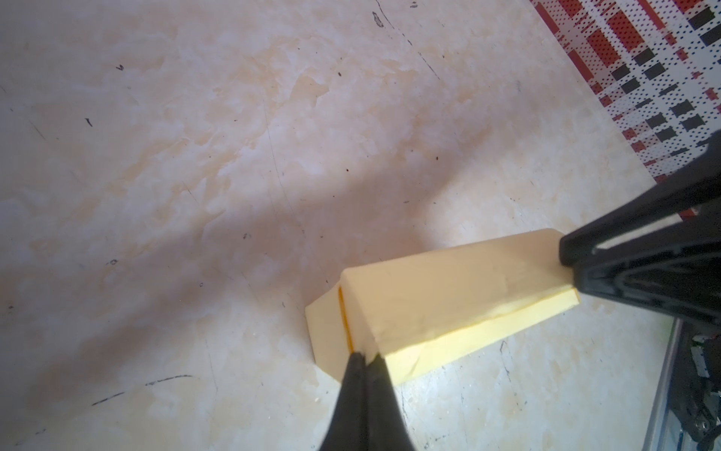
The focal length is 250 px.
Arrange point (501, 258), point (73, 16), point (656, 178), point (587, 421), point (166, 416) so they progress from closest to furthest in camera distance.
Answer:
1. point (501, 258)
2. point (166, 416)
3. point (73, 16)
4. point (587, 421)
5. point (656, 178)

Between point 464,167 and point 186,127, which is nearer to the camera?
point 186,127

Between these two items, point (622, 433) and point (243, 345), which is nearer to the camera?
point (243, 345)

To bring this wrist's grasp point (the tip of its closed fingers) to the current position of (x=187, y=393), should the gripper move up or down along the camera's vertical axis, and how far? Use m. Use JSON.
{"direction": "down", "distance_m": 0.048}

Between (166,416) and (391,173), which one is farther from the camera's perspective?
(391,173)

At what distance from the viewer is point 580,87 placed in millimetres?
461

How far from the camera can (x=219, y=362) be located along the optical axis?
16.7 cm

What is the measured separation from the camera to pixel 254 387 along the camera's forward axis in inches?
6.71

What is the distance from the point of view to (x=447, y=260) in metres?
0.123

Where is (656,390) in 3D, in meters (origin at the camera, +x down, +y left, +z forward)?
(0.199, -0.367, 0.320)

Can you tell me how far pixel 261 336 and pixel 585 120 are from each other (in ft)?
1.873

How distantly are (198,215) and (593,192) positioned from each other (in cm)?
50.9

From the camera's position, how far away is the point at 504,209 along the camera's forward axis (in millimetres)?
304

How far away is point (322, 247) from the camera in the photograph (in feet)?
0.697

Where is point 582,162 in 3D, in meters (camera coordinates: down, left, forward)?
(-0.088, -0.338, 0.397)

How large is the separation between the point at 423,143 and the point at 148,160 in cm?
24.6

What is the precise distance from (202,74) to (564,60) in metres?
0.585

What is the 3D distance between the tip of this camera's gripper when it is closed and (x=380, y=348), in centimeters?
1.8

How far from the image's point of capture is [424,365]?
0.095m

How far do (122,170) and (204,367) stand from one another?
13.8 centimetres

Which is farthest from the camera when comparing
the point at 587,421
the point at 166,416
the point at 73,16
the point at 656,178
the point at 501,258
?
the point at 656,178

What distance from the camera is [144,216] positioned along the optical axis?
6.83 inches

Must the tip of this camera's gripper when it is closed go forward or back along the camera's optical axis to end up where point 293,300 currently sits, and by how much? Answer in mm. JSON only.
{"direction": "forward", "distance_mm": 99}

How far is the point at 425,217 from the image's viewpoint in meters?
0.259

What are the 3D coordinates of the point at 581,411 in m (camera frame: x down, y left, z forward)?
(0.186, -0.227, 0.267)

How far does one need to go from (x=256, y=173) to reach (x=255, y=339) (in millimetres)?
119

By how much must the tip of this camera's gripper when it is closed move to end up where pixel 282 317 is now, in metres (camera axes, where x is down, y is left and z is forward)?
(0.015, 0.061, 0.093)
